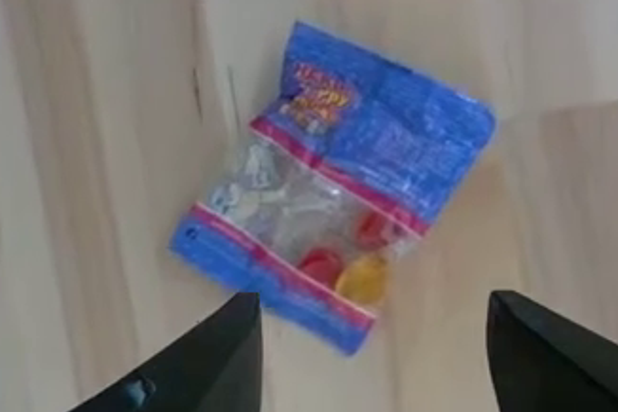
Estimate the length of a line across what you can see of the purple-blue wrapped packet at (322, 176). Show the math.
True span: about 6.6 cm
Endpoints: (248, 133), (422, 234)
Span in the image = sqrt((422 - 248)^2 + (234 - 133)^2) = 201 px
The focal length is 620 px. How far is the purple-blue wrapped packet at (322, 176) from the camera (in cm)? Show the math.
Depth = focal length * true span / span in the image = 620 * 6.6 / 201 = 20.4 cm
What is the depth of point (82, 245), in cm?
21.8
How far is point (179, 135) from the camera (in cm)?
21.3
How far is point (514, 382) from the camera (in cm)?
9.4
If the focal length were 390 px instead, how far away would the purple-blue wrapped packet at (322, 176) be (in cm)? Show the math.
Depth = focal length * true span / span in the image = 390 * 6.6 / 201 = 12.8 cm
